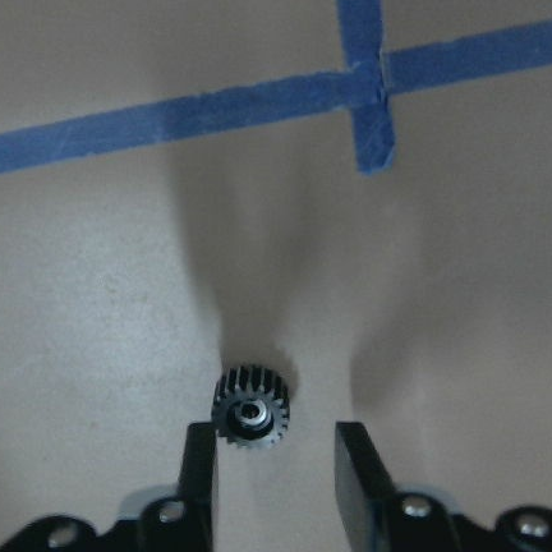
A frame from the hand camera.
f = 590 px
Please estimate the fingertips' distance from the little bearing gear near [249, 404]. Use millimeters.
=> 16 mm
